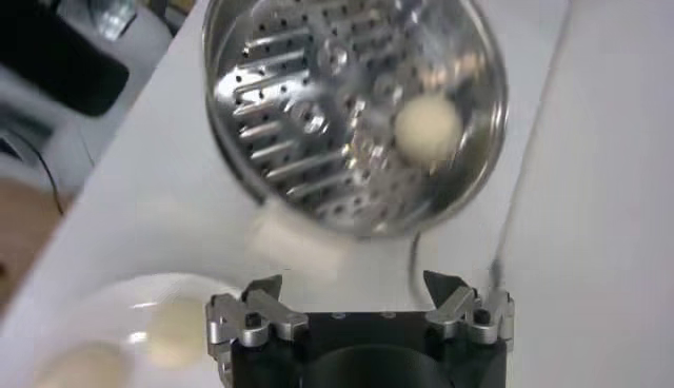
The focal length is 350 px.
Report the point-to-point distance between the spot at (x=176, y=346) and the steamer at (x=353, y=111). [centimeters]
36 centimetres
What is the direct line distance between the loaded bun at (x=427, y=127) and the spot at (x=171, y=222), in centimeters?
34 centimetres
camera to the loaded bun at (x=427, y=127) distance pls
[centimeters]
36 centimetres
